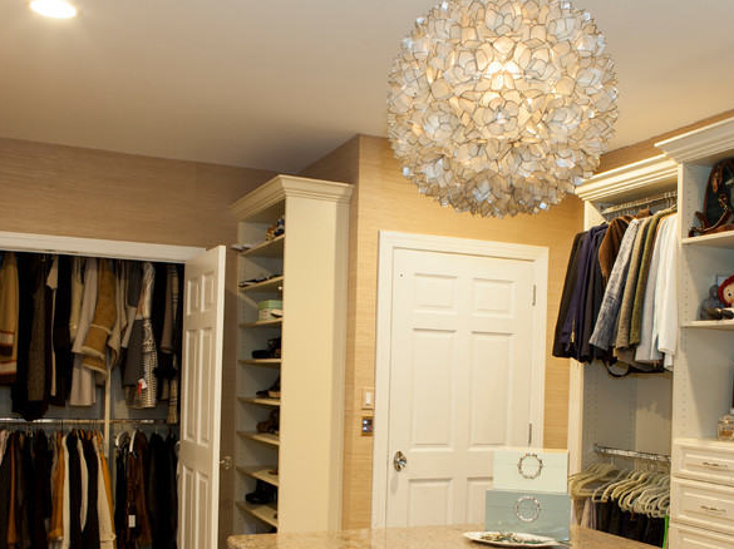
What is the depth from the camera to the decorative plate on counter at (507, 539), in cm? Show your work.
Edge pixels: (466, 538), (560, 541)
True size across the line of sight ≈ 26.6 cm
Size in pixels = sqrt((560 - 466)^2 + (541 - 538)^2) = 94 px
Focal length ≈ 820 px
Depth = focal length * true size / size in pixels = 820 * 26.6 / 94 = 232.0 cm
